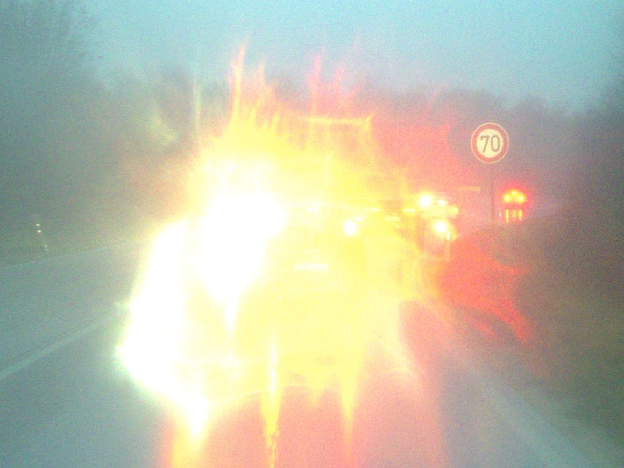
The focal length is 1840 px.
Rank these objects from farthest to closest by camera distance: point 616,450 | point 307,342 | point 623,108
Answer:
point 623,108, point 307,342, point 616,450

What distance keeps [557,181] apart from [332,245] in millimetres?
8987

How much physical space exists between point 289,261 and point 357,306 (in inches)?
45.9

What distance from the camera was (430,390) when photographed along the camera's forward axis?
112ft

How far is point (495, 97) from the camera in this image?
3409cm

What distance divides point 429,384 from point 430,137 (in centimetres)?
454

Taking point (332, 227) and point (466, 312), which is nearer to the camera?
point (332, 227)

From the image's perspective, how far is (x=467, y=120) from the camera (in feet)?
112

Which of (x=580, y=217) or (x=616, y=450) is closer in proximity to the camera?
(x=616, y=450)

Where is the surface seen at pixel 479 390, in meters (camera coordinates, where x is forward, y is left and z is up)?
(34.27, -3.10, -2.89)

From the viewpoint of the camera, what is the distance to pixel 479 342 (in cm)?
3421

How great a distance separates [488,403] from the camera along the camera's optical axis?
34.3 m

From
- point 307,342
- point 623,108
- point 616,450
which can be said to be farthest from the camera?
point 623,108

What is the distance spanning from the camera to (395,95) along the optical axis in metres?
34.2

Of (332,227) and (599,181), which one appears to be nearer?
(332,227)

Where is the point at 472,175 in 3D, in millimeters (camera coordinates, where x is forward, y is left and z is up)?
(34185, -2978, 1077)

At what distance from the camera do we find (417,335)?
34264 millimetres

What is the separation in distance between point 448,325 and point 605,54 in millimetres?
5739

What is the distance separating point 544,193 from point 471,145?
160cm

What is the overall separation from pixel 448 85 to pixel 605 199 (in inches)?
141

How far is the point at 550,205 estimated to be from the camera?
3402 cm

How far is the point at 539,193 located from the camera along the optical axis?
3403 centimetres

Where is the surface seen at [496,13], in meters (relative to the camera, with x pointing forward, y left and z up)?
(33.89, -3.40, 4.04)
